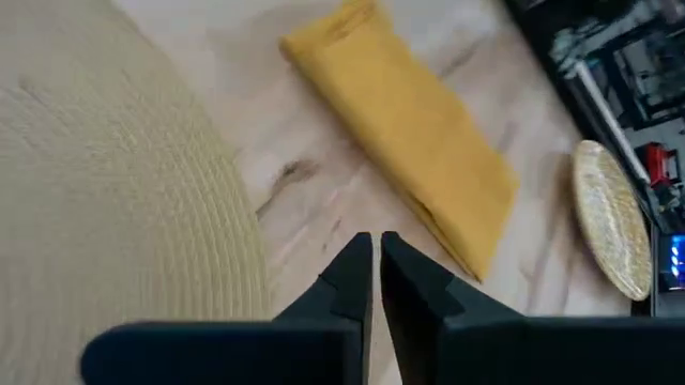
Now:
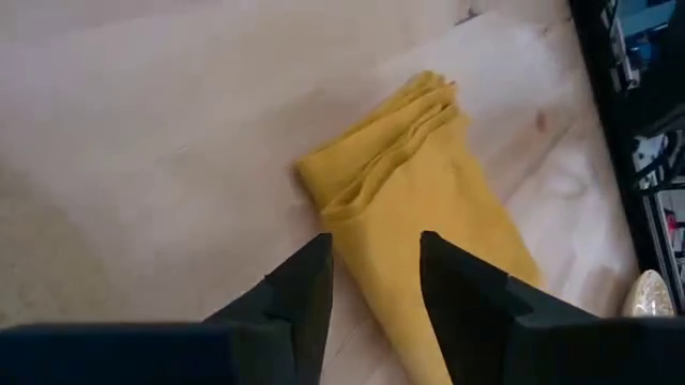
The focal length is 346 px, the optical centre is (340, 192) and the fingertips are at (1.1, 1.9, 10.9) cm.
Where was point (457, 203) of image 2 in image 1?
[397, 68]
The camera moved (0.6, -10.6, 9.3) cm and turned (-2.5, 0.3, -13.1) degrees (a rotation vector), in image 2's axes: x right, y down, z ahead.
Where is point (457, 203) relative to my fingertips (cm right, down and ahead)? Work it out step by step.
Match in image 1: (397, 68)
Lens distortion: small
Corrected for the turn = (397, 68) rotated by (2.5, -0.3, 13.1) degrees = (425, 67)
Parallax in y = 67 - 203 = -136 px
Pixels from centre = 67 - 192 = -125 px
Depth = (focal length * move down - pixels from centre * move ahead) / parallax = (346 * (-10.6) - (-125) * 9.3) / (-136) = (-3667.6 - (-1162.5)) / (-136) = -2505.1 / (-136) = 18.4 cm
Right of the camera = (x - centre x) * depth / focal length = (457 - 340) * 18.4 / 346 = 6.2 cm
Down from the camera = (y - centre y) * depth / focal length = (203 - 192) * 18.4 / 346 = 0.6 cm
From the fingertips = (right, down, depth) - fingertips = (6.2, 0.6, 18.4) - (1.1, 1.9, 10.9) = (5.1, -1.3, 7.5) cm
Between the fingers? no
